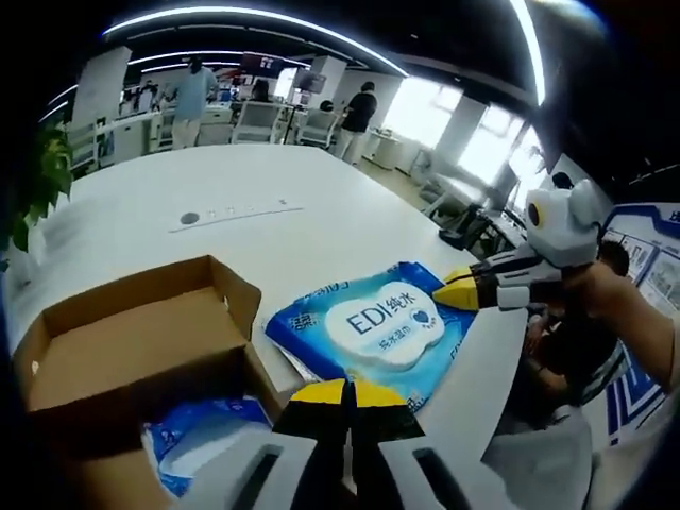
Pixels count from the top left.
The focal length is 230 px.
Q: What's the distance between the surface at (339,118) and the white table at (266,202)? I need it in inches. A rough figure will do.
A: approx. 119 inches
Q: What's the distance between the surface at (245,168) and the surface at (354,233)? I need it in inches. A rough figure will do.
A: approx. 16 inches
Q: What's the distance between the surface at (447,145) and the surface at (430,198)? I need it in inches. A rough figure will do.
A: approx. 91 inches
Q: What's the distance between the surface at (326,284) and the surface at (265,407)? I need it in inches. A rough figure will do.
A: approx. 9 inches
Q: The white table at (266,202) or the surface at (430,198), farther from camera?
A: the surface at (430,198)
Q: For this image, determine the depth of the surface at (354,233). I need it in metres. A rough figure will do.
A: approx. 0.48 metres
